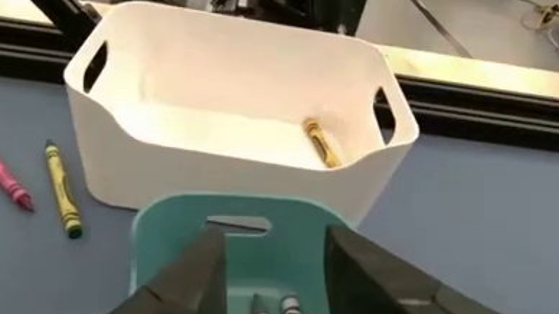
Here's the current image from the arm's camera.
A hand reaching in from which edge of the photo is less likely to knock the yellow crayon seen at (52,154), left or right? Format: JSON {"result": "right"}
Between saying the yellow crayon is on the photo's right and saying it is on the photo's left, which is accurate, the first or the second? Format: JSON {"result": "the second"}
